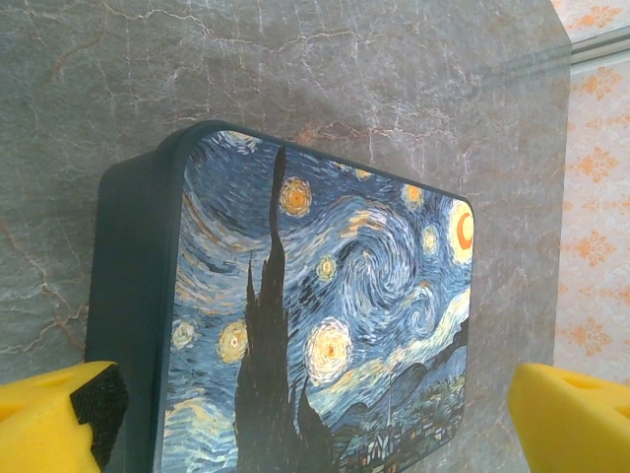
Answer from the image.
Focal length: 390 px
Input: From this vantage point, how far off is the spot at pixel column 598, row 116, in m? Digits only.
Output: 0.654
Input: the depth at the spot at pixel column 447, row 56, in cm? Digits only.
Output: 34.2
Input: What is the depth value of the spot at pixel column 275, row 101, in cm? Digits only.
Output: 21.1
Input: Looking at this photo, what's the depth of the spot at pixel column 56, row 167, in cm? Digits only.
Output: 14.1
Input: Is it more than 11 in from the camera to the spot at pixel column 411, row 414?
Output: no
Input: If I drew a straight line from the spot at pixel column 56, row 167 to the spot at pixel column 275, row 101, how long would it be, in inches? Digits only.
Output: 4.4
